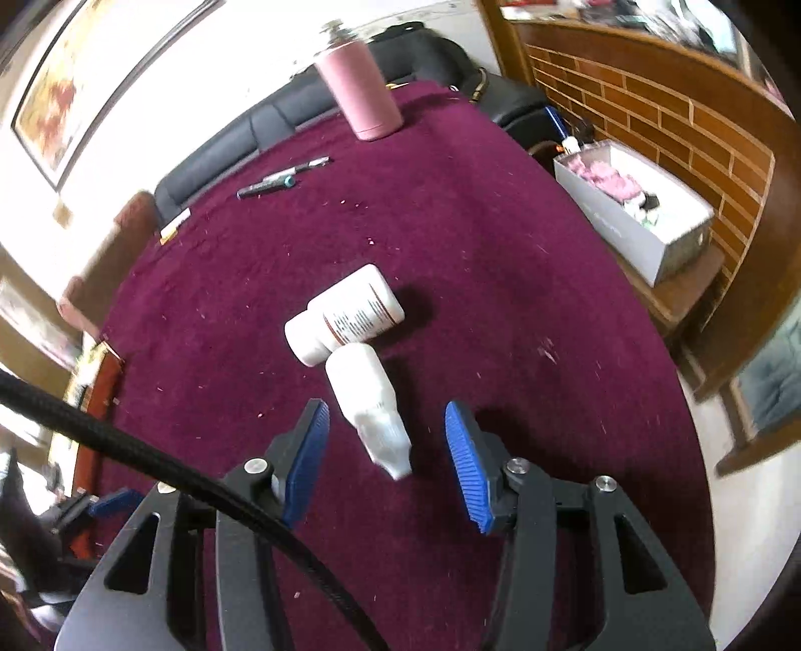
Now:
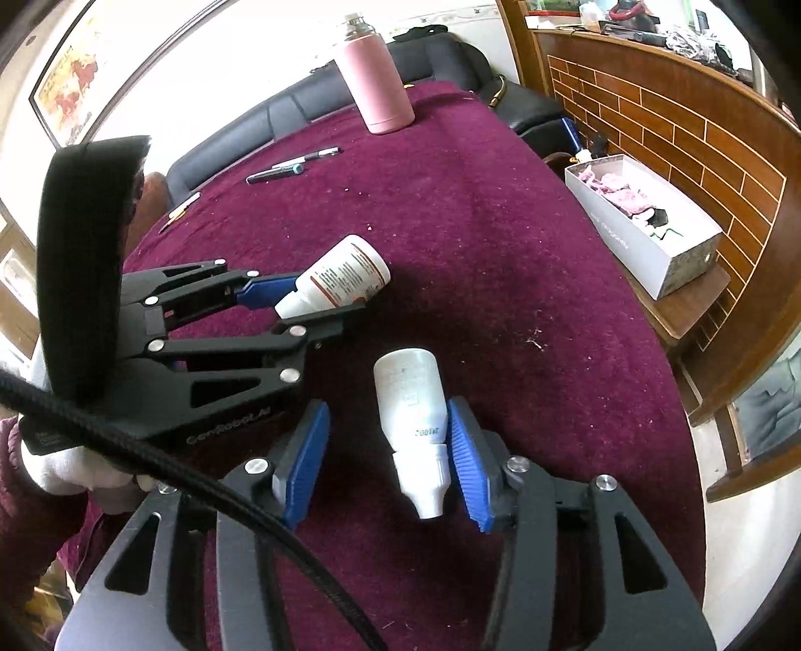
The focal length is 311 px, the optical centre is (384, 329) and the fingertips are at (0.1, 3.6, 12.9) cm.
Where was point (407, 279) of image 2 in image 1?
[413, 292]
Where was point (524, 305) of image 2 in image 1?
[529, 310]
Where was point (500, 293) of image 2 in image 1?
[505, 299]
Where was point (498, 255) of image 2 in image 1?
[501, 261]
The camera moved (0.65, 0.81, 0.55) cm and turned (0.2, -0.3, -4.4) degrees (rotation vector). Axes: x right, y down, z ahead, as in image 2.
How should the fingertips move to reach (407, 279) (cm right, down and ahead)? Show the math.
Match in image 1: (413, 292)
Lens distortion: small
Without the rotation = (413, 292) rotated by (-0.2, 0.3, 4.4) degrees = (417, 295)
Disparity in y = 295 - 279 = 16 px
Pixels from centre = 295 - 329 = -34 px
Depth = (focal length · move down - pixels from centre · move ahead) / disparity = (311 · 0.81 - (-34) · 0.55) / 16 = (251.91 - (-18.7)) / 16 = 270.61 / 16 = 16.9 cm
Right of the camera = (x - centre x) · depth / focal length = (407 - 384) · 16.9 / 311 = 1.2 cm
Down from the camera = (y - centre y) · depth / focal length = (279 - 329) · 16.9 / 311 = -2.7 cm
Offset = (right, down, depth) - fingertips = (1.2, -2.7, 16.9) - (0.1, 3.6, 12.9) = (1.1, -6.3, 4.0) cm
Between the fingers? no
